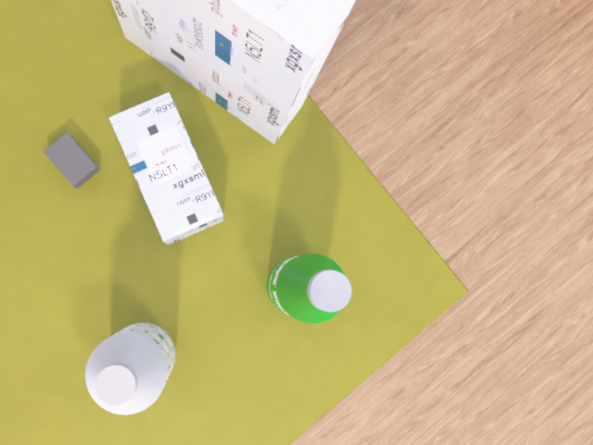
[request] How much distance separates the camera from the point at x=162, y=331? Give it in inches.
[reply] about 27.0 inches
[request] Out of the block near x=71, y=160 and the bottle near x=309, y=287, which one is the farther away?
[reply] the block
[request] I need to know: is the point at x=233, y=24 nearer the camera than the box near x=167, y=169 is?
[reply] yes
